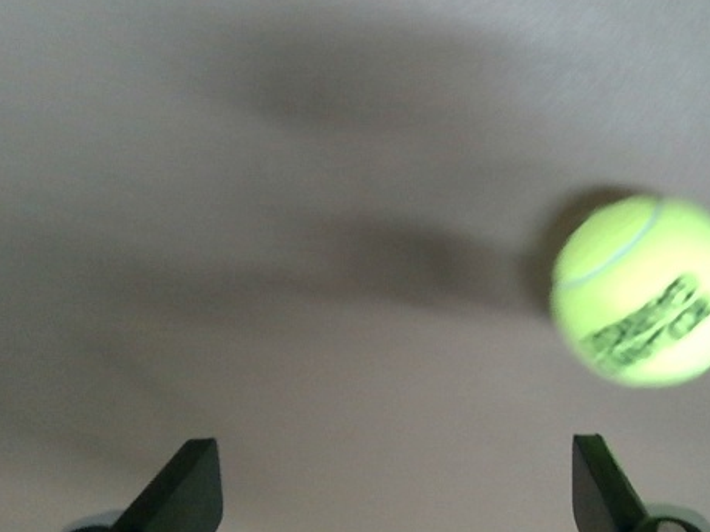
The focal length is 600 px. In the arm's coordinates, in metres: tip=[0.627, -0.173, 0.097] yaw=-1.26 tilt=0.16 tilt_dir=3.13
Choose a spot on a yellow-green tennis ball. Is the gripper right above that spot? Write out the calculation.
Yellow-green tennis ball: pixel (653, 293)
Where the gripper would land: (421, 304)
Error right in the image ≈ 0.078 m
Error up in the image ≈ 0.032 m
Image right, in the arm's axes = (cos(yaw), sin(yaw)) = (cos(-1.26), sin(-1.26)) = (0.306, -0.952)
Image up, in the arm's axes = (-sin(yaw), cos(yaw)) = (0.952, 0.306)
Move = error right × image right + error up × image up = 0.078 × (0.306, -0.952) + 0.032 × (0.952, 0.306) = (0.054, -0.064) m
Goal = tip + move = (0.627, -0.173) + (0.054, -0.064) = (0.681, -0.237) m
Distance to move = √(0.054² + (-0.064)²) = 0.084 m
Lined up (within 0.02 m)? 0.084 ≥ 0.02, so no
